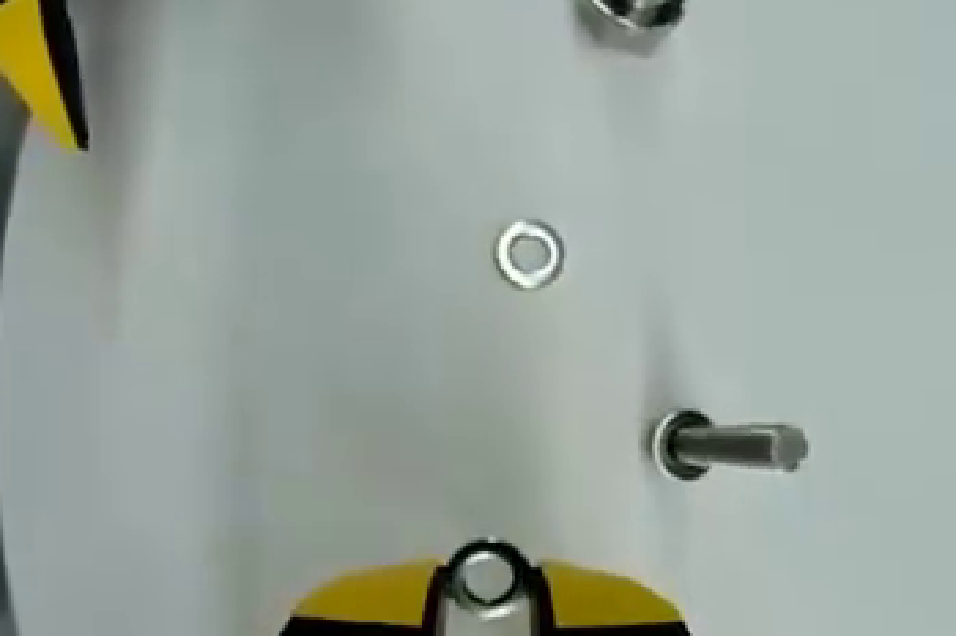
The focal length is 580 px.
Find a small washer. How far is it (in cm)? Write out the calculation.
Location: (527, 234)
Opposite edges: (528, 220), (528, 289)
Size in the image = 289 - 220 = 69 px
Real size ≈ 2.0 cm
Depth = focal length · real size / size in the image = 580 · 2.0 / 69 = 16.8 cm
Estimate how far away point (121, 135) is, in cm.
16.8
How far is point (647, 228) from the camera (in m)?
0.164
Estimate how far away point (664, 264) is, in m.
0.162
